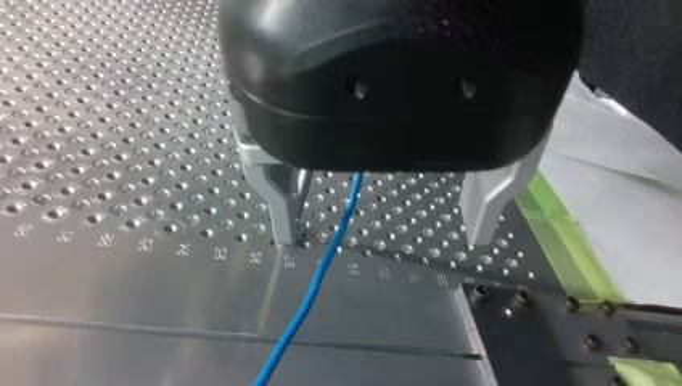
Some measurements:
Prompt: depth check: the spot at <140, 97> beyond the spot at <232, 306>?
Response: Yes

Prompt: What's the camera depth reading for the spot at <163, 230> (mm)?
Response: 280 millimeters

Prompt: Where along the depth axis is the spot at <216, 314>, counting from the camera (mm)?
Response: 248 millimeters

